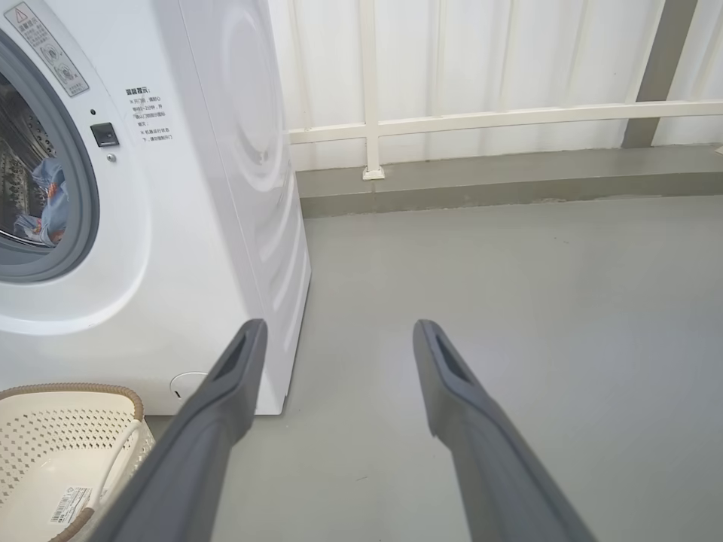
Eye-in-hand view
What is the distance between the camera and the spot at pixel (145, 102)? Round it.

Roughly 30 cm

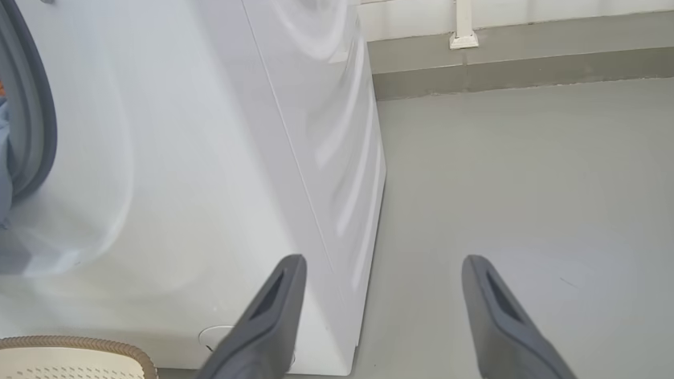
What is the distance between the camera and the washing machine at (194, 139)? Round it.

Roughly 25 cm

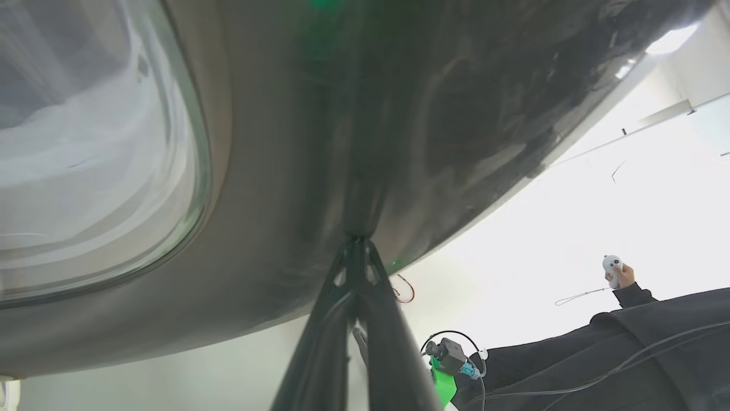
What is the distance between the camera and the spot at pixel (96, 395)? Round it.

Roughly 40 cm

